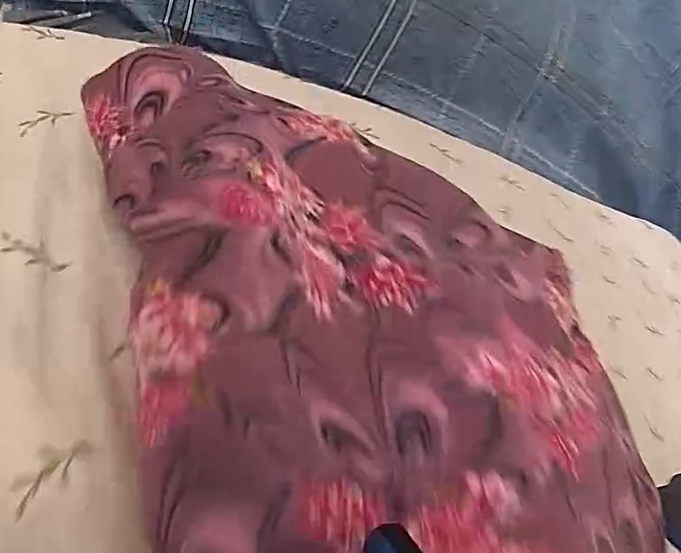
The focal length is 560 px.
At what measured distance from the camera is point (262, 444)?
0.110 metres

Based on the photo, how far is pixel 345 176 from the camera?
0.172m

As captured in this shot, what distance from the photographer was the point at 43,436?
12.2 cm

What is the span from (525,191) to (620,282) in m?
0.106

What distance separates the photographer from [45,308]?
0.146 meters

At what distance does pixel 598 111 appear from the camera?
47.6cm

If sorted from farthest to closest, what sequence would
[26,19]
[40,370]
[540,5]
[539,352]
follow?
[540,5]
[26,19]
[539,352]
[40,370]

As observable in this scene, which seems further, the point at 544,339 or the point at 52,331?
the point at 544,339

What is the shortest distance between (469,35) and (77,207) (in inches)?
13.27

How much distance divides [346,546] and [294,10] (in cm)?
33.2

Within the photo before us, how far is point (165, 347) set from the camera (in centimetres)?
11.7

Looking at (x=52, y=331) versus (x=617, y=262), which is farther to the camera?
(x=617, y=262)

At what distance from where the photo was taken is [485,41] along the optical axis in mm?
405

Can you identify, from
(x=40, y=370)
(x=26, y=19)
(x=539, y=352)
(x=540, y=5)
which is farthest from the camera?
(x=540, y=5)

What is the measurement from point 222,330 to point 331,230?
5.0cm

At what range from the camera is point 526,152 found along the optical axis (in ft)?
1.574

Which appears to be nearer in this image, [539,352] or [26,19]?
[539,352]

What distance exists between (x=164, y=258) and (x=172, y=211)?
1.4 cm

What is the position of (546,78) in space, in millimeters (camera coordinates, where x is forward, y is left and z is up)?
(442, -188, 174)

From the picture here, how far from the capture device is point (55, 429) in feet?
0.408

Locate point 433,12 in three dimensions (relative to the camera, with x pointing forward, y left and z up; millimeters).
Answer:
(377, -80, 194)

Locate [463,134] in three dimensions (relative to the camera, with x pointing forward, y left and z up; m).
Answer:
(0.445, -0.106, 0.118)

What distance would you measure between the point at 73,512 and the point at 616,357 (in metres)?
0.323
